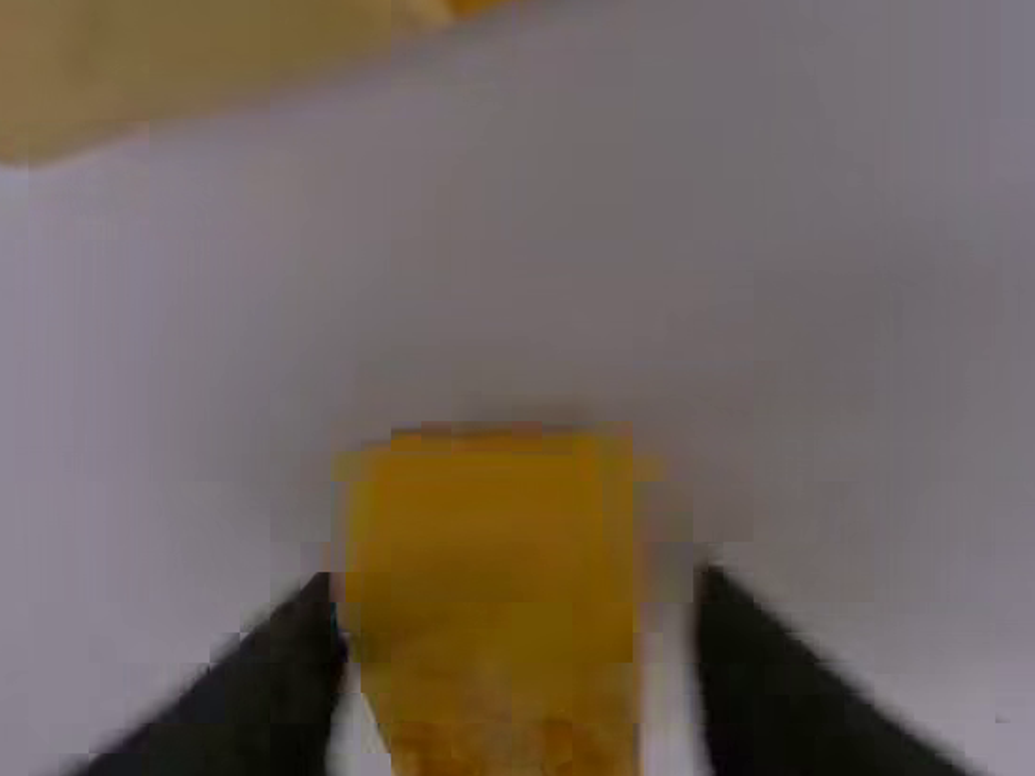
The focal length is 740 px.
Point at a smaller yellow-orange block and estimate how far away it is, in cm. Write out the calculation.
Location: (497, 546)
Edges: (340, 605), (637, 605)
Size in the image = 637 − 340 = 297 px
True size ≈ 3.0 cm
Depth = focal length × true size ÷ size in the image = 740 × 3.0 ÷ 297 = 7.5 cm
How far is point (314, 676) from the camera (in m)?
0.081
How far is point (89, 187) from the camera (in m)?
0.079
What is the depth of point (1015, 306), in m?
0.075
